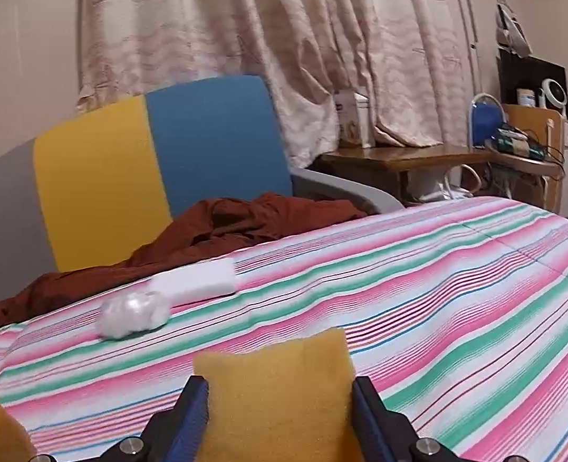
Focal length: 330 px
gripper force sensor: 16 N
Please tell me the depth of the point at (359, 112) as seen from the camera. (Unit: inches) 44.5
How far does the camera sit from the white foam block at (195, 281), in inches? 12.9
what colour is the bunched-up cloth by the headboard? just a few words dark reddish brown
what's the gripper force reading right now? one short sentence the gripper force sensor reads 16 N.
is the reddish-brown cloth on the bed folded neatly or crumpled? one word crumpled
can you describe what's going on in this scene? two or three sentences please this looks like a bedroom, with a striped sheet spread over a bed and a padded headboard behind it. a white block and a clear crumpled plastic-looking item sit on the sheet near a bunched-up reddish-brown cloth. there are patterned curtains at the back and some wooden furniture with things on it to the right.
